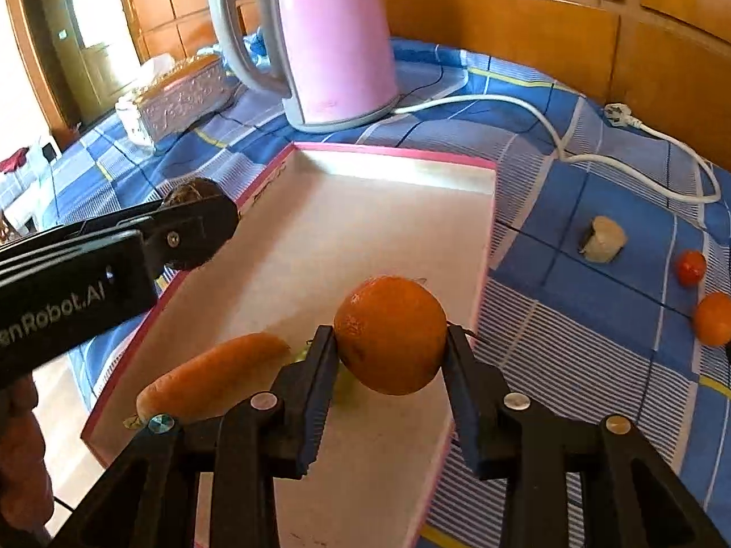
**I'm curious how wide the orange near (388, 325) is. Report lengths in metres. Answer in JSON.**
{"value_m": 0.035}

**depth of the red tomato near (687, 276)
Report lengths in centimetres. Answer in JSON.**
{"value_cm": 19.2}

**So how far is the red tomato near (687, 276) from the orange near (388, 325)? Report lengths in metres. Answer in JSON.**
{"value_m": 0.246}

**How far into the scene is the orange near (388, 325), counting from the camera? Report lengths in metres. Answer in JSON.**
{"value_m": 0.101}

